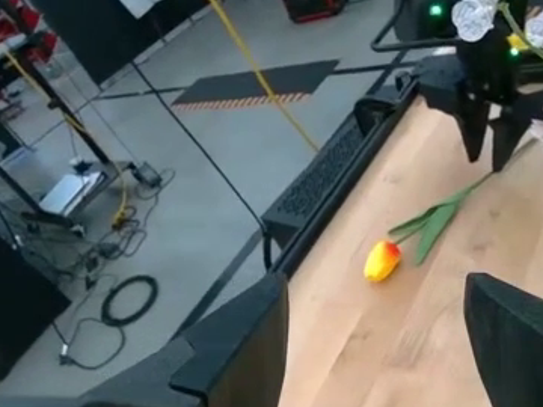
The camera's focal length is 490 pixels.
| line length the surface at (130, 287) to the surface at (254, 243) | 68cm. |
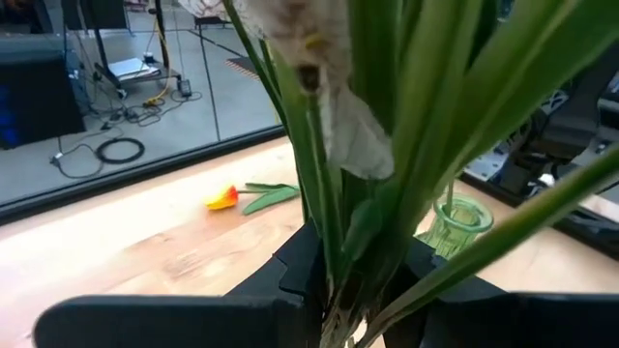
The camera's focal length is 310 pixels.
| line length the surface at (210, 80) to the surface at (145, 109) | 88cm. |
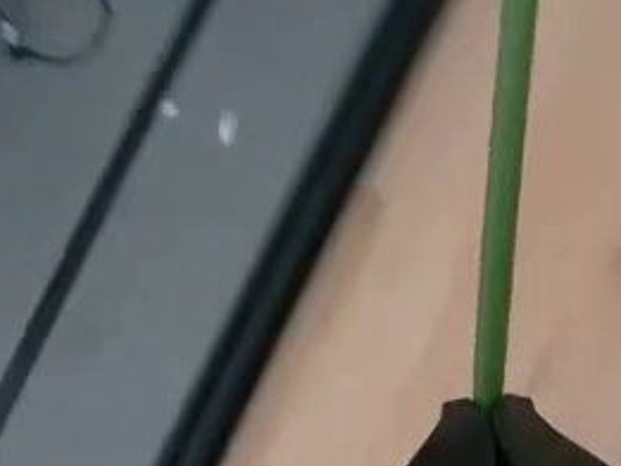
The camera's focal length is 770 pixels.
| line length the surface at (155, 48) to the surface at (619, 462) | 172cm. |
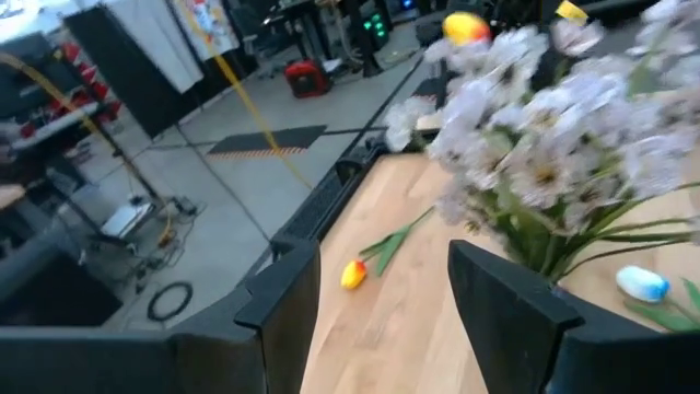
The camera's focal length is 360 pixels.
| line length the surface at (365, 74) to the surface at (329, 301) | 407cm. |
